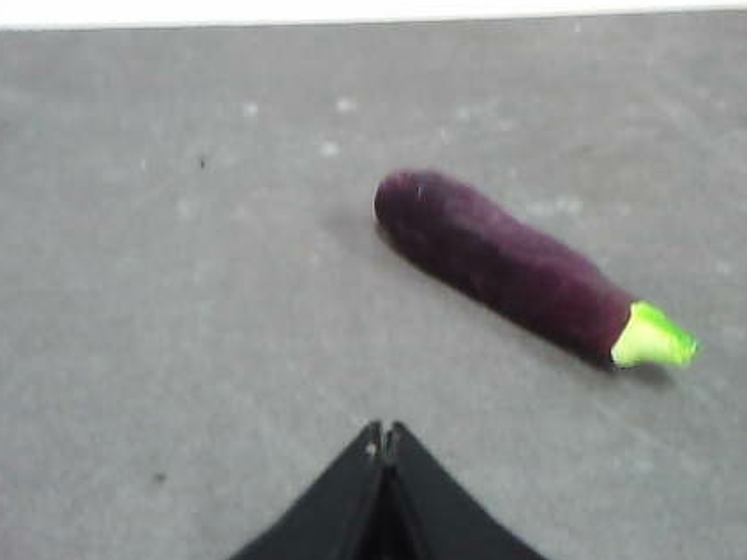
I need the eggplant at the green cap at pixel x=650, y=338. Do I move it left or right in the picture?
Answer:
Right
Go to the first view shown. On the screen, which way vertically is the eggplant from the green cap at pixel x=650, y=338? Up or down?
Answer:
Up
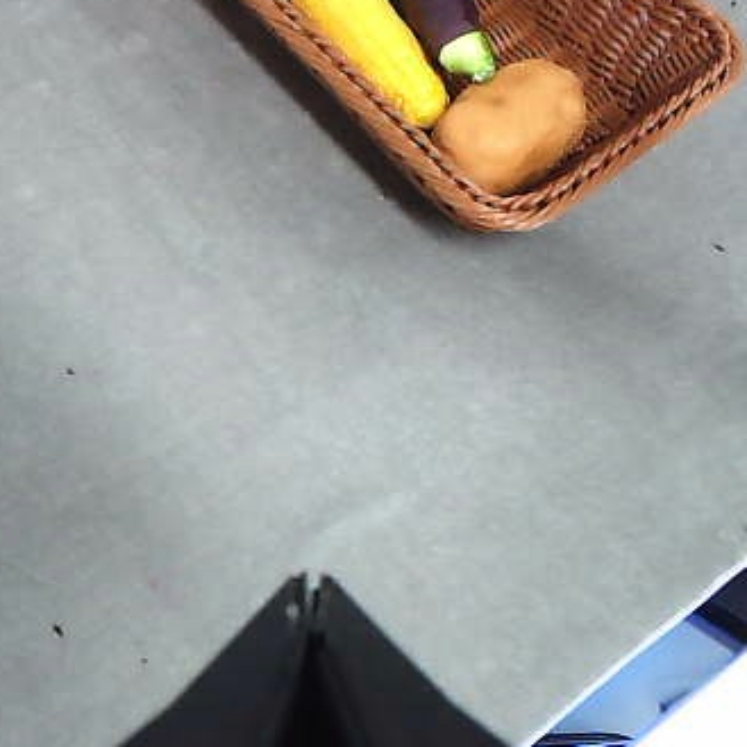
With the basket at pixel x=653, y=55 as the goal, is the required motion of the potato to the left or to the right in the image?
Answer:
Right
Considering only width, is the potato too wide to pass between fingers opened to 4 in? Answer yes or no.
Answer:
No
